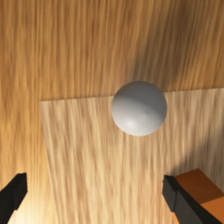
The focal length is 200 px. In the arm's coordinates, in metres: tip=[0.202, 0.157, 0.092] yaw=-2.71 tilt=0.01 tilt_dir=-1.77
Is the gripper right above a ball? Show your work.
Ball: at (139, 108)
Where the gripper would land: (96, 121)
Gap right in the picture: about 0.038 m
Gap up in the picture: about 0.030 m
Picture right, in the arm's axes = (cos(yaw), sin(yaw)) = (cos(-2.71), sin(-2.71)) = (-0.908, -0.418)
Picture up, in the arm's axes = (-sin(yaw), cos(yaw)) = (0.418, -0.908)
Move = gap right * picture right + gap up * picture up = 0.038 * (-0.908, -0.418) + 0.030 * (0.418, -0.908) = (-0.022, -0.043) m
Target = tip + move = (0.202, 0.157) + (-0.022, -0.043) = (0.180, 0.114) m
Distance to move = sqrt((-0.022)^2 + (-0.043)^2) = 0.048 m
Lined up (within 0.02 m)? 0.048 >= 0.02, so no
